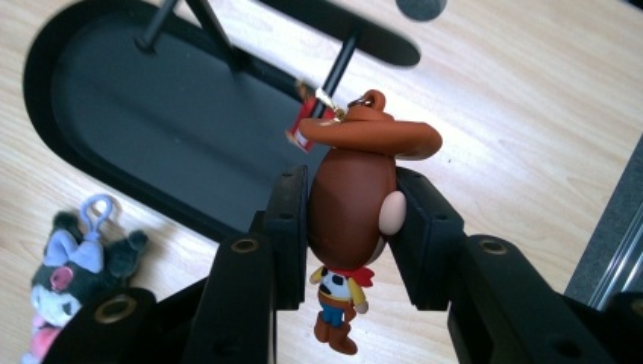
1. Tell me how much more distant point (640, 190) is than the cowboy figure keychain at (349, 220).
932 mm
2. Tell which is farther away: point (341, 214) or point (269, 85).
point (269, 85)
3. Tell me the distance from the camera to point (404, 210).
89 mm
4. Quick sanity check: point (129, 199) more than 200 mm out from the camera? Answer yes or no.
yes
